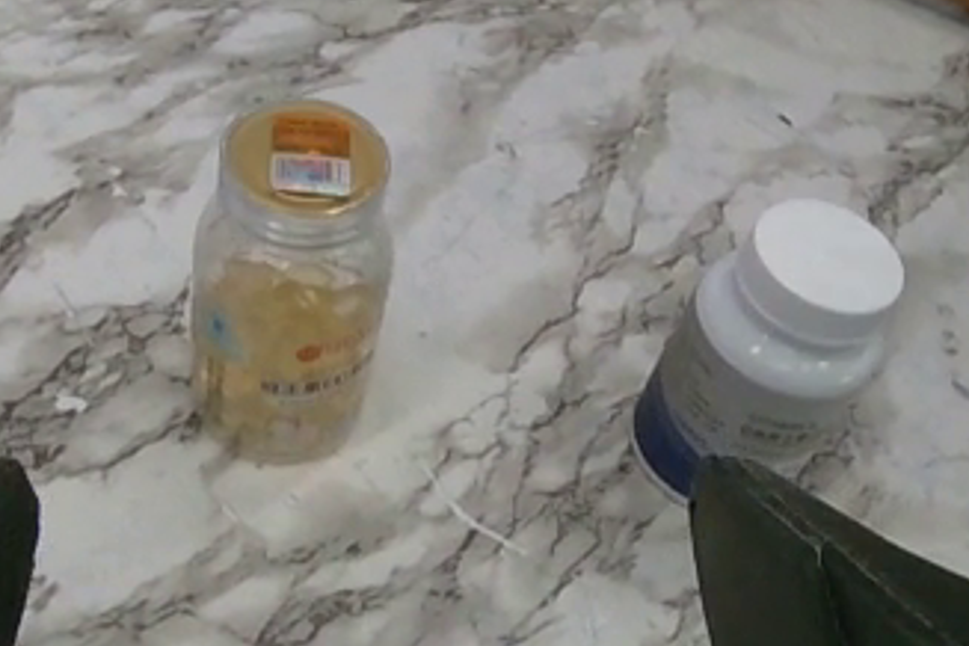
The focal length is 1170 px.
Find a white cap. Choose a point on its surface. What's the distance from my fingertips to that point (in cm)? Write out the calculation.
Where the fingertips would meet: pixel (363, 486), depth ≈ 14.9 cm
White cap: pixel (819, 274), depth ≈ 28.0 cm
Forward = object depth − fingertip depth = 28.0 − 14.9 = 13.1 cm
Right of the fingertips ≈ 10.4 cm
Down from the fingertips ≈ -3.5 cm
Straight-line distance = √(forward² + right² + down²) = √(13.1² + 10.4² + (-3.5)²) = 17.1 cm
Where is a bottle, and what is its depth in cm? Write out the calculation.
Location: (294, 259)
Edge pixels: (193, 272), (388, 290)
Size in pixels = √((388 − 193)² + (290 − 272)²) = 196 px
True size ≈ 4.7 cm
Depth = focal length × true size / size in pixels = 1170 × 4.7 / 196 = 28.1 cm
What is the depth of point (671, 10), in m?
0.499
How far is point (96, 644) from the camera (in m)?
0.283
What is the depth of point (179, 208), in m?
0.380
